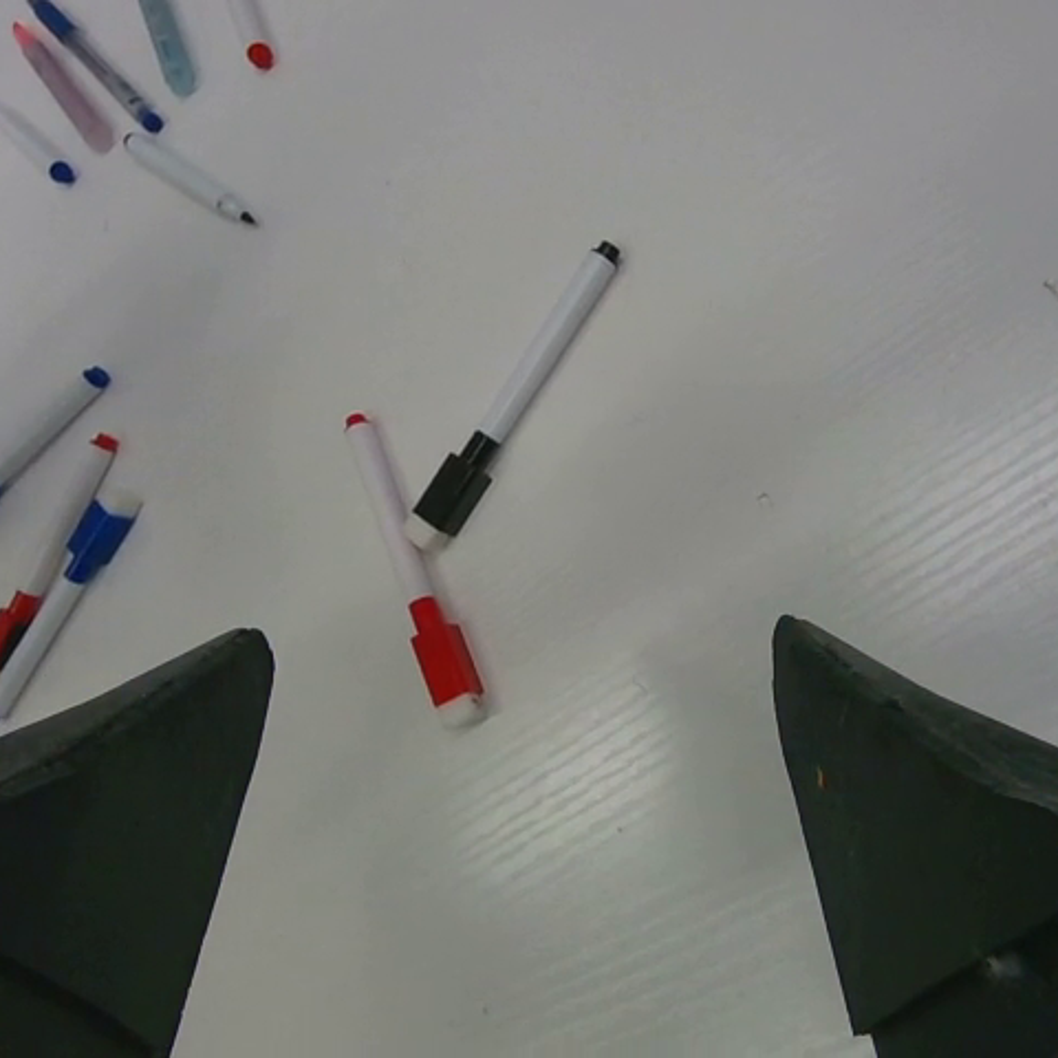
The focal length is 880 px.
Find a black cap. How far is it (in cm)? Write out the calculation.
Position in the image: (459, 486)
Opposite edges: (432, 527), (488, 437)
Apparent size = sqrt((488 - 432)**2 + (527 - 437)**2) = 106 px
True size ~ 3.3 cm
Depth = focal length * true size / apparent size = 880 * 3.3 / 106 = 27.4 cm
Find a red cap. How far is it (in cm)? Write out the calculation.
Position in the image: (439, 644)
Opposite edges: (425, 598), (458, 697)
Apparent size = sqrt((458 - 425)**2 + (697 - 598)**2) = 104 px
True size ~ 3.2 cm
Depth = focal length * true size / apparent size = 880 * 3.2 / 104 = 27.1 cm
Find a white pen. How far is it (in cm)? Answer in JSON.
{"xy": [170, 166], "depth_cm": 36.0}
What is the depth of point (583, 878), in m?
0.248
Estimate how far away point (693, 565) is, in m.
0.249
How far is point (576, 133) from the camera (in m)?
0.288
